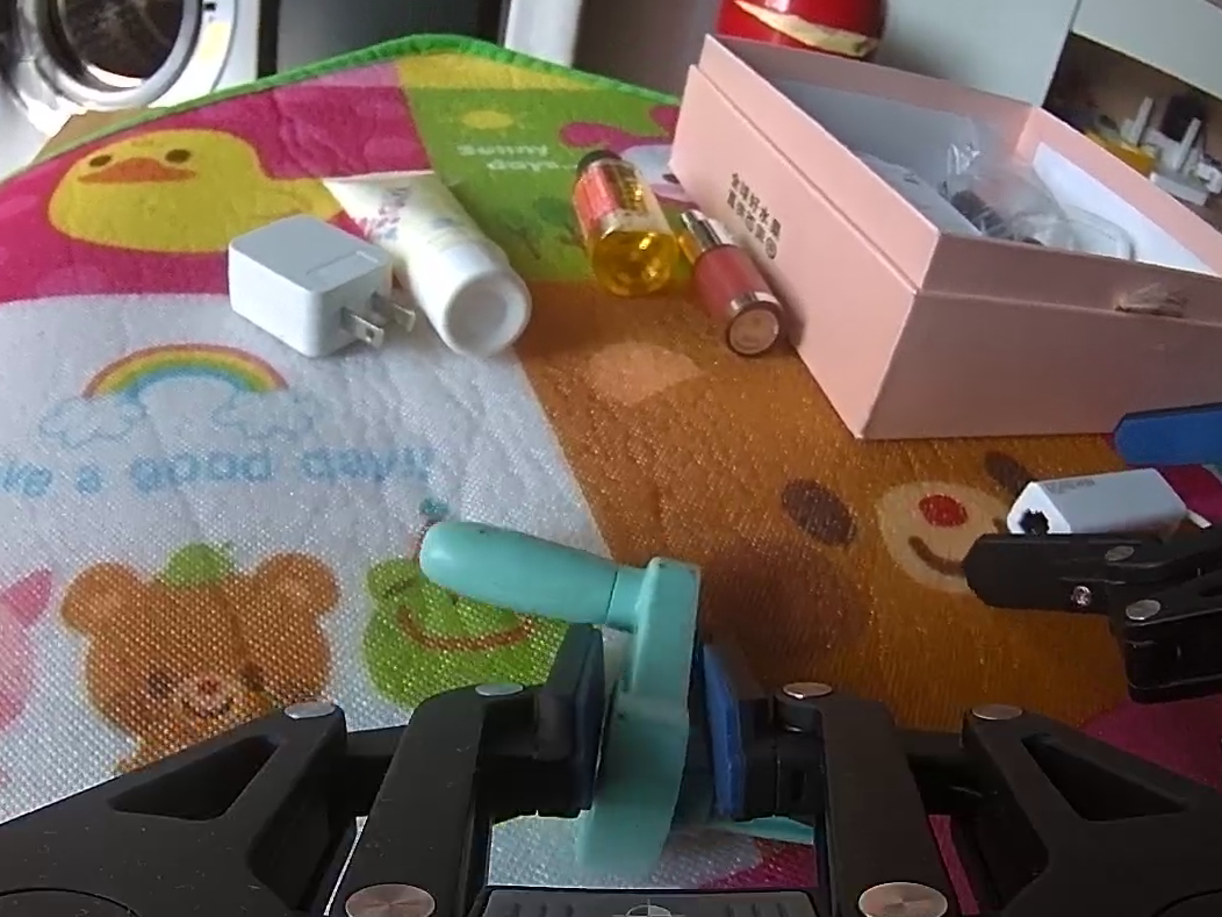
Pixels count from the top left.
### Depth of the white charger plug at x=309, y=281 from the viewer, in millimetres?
I'd say 220 mm.

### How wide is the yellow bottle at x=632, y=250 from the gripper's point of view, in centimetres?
Roughly 2.8 cm.

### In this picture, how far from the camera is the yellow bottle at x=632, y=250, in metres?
Looks like 0.281 m.

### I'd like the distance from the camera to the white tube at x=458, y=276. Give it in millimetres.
It's 226 mm away.

